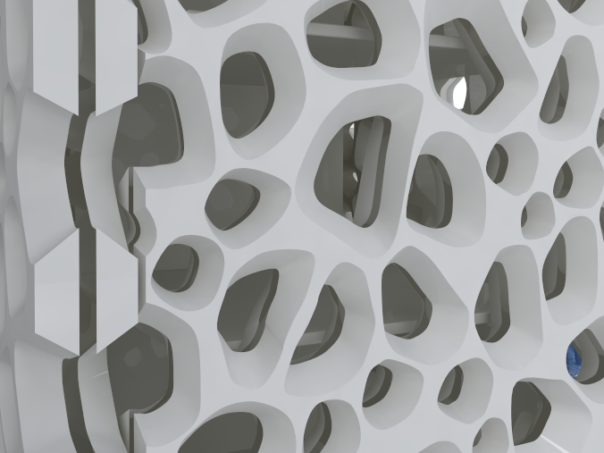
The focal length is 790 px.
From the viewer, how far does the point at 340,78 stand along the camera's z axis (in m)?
1.07

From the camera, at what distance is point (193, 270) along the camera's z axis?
3.66 feet

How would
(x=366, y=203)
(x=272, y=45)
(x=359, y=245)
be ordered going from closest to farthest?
(x=272, y=45), (x=359, y=245), (x=366, y=203)

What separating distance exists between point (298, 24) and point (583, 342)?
840mm

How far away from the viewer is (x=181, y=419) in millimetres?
1014

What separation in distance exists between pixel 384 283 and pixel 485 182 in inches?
22.9

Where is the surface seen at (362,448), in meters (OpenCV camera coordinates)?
(0.08, 0.31, 1.13)

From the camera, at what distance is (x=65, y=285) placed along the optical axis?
914 mm

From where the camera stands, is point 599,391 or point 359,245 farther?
point 599,391

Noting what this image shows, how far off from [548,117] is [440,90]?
85cm

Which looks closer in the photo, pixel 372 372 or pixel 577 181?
pixel 577 181

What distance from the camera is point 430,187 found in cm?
211

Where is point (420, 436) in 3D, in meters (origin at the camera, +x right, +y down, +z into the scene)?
(0.17, 0.31, 1.18)

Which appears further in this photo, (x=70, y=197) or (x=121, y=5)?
(x=70, y=197)

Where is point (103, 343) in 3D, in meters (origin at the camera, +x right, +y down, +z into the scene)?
(-0.23, 0.14, 0.94)

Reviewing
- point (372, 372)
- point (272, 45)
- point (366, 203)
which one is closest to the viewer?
point (272, 45)

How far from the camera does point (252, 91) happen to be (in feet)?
6.65

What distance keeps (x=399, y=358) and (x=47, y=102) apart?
60 centimetres

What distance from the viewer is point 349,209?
2509mm

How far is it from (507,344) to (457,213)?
0.79ft

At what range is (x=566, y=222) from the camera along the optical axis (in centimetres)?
130

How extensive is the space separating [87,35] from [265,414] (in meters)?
0.55

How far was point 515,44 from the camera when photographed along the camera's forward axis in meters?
1.23
